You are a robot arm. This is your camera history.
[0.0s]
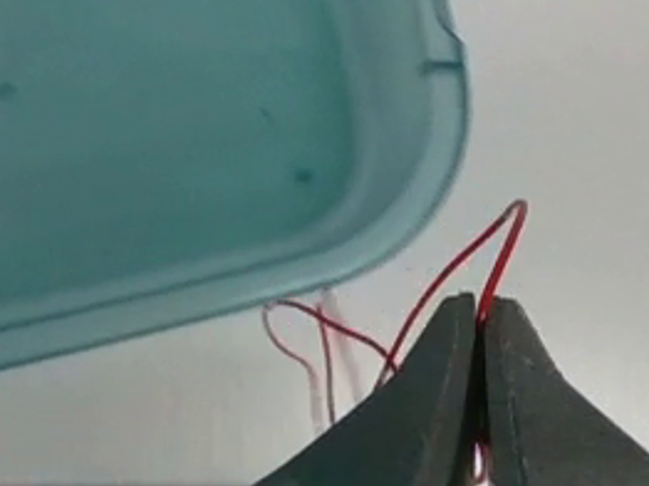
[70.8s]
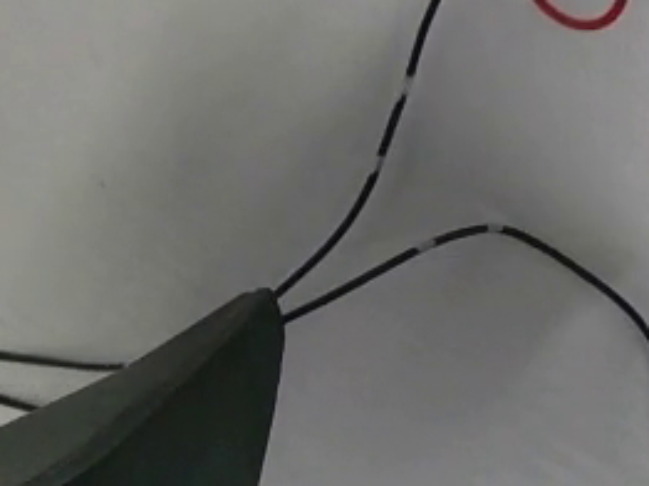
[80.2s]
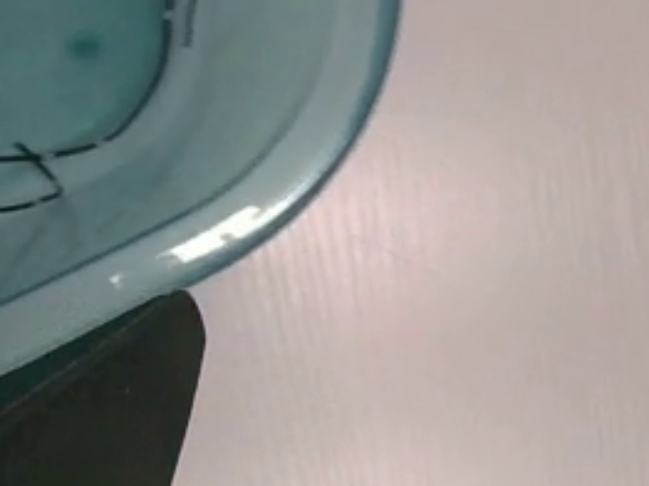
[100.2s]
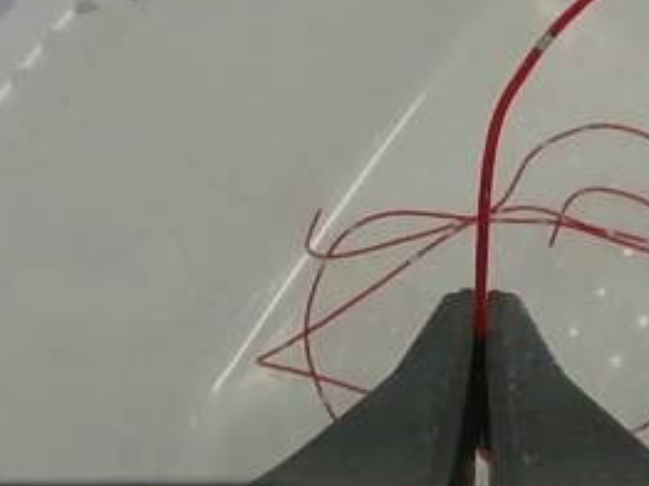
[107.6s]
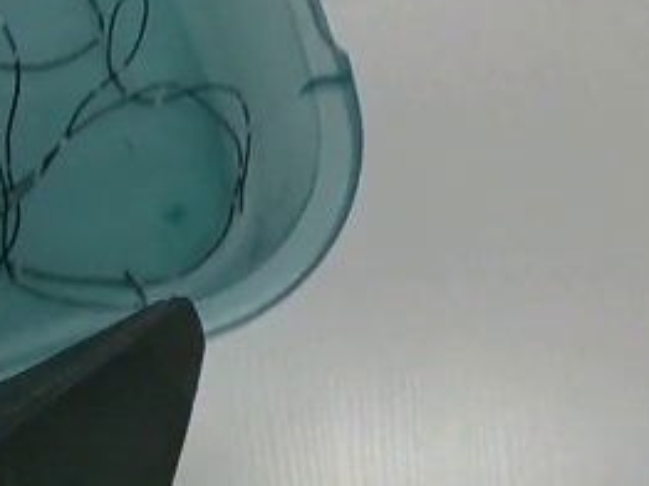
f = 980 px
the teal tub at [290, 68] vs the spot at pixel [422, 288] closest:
the teal tub at [290, 68]
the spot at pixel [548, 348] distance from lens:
45 centimeters
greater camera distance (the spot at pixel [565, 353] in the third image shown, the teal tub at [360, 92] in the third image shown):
the spot at pixel [565, 353] in the third image shown
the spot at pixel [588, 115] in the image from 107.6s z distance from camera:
48 centimeters
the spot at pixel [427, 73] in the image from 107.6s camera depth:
47 centimeters
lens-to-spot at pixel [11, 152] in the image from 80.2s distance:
27 centimeters
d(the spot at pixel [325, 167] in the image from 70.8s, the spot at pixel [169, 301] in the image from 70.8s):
4 centimeters
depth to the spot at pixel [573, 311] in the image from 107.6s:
46 centimeters
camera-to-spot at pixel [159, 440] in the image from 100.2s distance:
36 centimeters
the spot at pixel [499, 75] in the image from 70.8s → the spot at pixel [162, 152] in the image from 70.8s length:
6 centimeters
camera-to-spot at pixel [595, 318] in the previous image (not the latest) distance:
34 centimeters
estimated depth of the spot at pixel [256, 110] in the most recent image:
42 centimeters
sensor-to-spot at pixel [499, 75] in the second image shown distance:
15 centimeters
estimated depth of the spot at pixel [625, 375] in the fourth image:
33 centimeters
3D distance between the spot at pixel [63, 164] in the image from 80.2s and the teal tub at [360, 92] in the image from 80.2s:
10 centimeters
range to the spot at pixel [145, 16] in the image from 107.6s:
44 centimeters
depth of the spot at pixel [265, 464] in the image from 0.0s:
44 centimeters
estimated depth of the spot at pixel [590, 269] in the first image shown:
46 centimeters
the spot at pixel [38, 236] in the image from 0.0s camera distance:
45 centimeters
